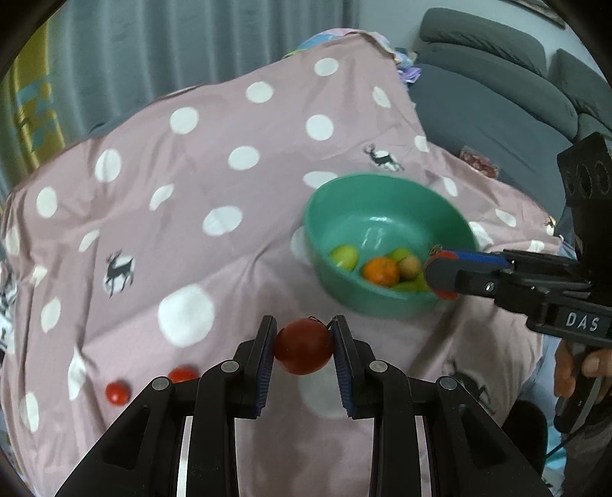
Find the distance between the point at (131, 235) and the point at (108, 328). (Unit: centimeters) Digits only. 19.4
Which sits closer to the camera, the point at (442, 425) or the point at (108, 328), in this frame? point at (442, 425)
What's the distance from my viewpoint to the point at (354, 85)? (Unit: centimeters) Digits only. 46.5
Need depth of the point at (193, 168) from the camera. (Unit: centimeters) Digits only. 43.9
